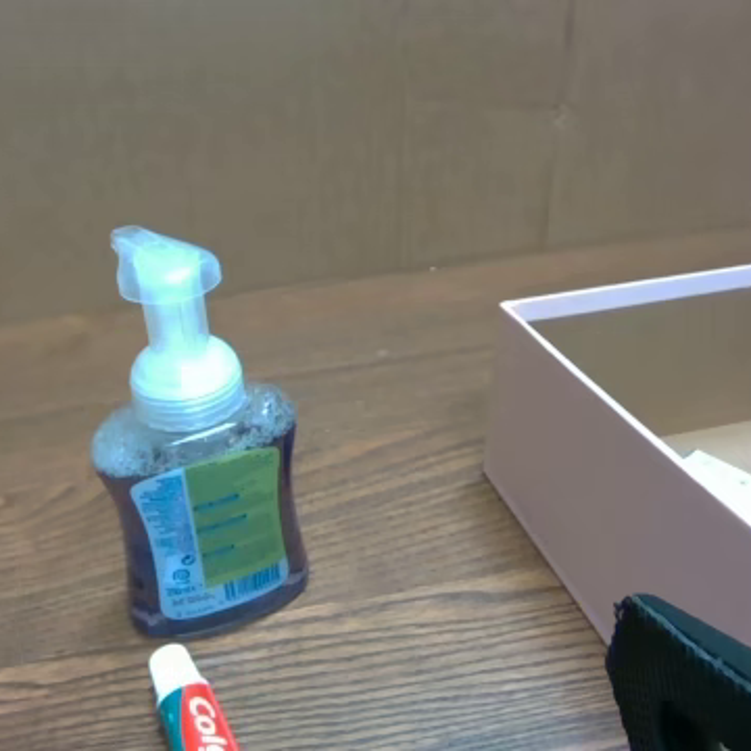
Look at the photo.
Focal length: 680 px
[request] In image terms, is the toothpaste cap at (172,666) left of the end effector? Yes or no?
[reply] yes
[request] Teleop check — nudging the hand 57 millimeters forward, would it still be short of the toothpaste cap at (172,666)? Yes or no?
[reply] yes
